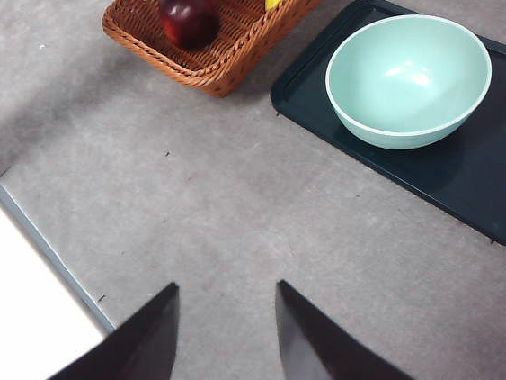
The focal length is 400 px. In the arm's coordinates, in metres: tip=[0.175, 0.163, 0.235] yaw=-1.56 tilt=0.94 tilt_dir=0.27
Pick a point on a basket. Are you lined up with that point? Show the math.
Basket: at (215, 68)
Spot straight below the gripper: (317, 377)
Gap right in the image ~ -0.057 m
Gap up in the image ~ 0.259 m
Image right, in the arm's axes = (cos(yaw), sin(yaw)) = (cos(-1.56), sin(-1.56)) = (0.011, -1.000)
Image up, in the arm's axes = (-sin(yaw), cos(yaw)) = (1.000, 0.011)
Move = gap right * image right + gap up * image up = -0.057 * (0.011, -1.000) + 0.259 * (1.000, 0.011) = (0.258, 0.060) m
Target = tip + move = (0.175, 0.163) + (0.258, 0.060) = (0.433, 0.223) m
Distance to move = sqrt(0.258**2 + 0.060**2) = 0.265 m
Lined up (within 0.02 m)? 0.265 >= 0.02, so no
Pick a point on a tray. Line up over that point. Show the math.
Tray: at (457, 172)
Spot straight below the gripper: (317, 377)
Gap right in the image ~ 0.129 m
Gap up in the image ~ 0.151 m
Image right, in the arm's axes = (cos(yaw), sin(yaw)) = (cos(-1.56), sin(-1.56)) = (0.011, -1.000)
Image up, in the arm's axes = (-sin(yaw), cos(yaw)) = (1.000, 0.011)
Move = gap right * image right + gap up * image up = 0.129 * (0.011, -1.000) + 0.151 * (1.000, 0.011) = (0.152, -0.127) m
Target = tip + move = (0.175, 0.163) + (0.152, -0.127) = (0.327, 0.036) m
Distance to move = sqrt(0.152**2 + (-0.127)**2) = 0.198 m
Lined up to begin with (within 0.02 m)? 0.198 >= 0.02, so no
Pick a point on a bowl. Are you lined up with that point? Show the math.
Bowl: at (409, 76)
Spot straight below the gripper: (317, 377)
Gap right in the image ~ 0.112 m
Gap up in the image ~ 0.249 m
Image right, in the arm's axes = (cos(yaw), sin(yaw)) = (cos(-1.56), sin(-1.56)) = (0.011, -1.000)
Image up, in the arm's axes = (-sin(yaw), cos(yaw)) = (1.000, 0.011)
Move = gap right * image right + gap up * image up = 0.112 * (0.011, -1.000) + 0.249 * (1.000, 0.011) = (0.250, -0.109) m
Target = tip + move = (0.175, 0.163) + (0.250, -0.109) = (0.425, 0.054) m
Distance to move = sqrt(0.250**2 + (-0.109)**2) = 0.273 m
Lined up (within 0.02 m)? 0.273 >= 0.02, so no
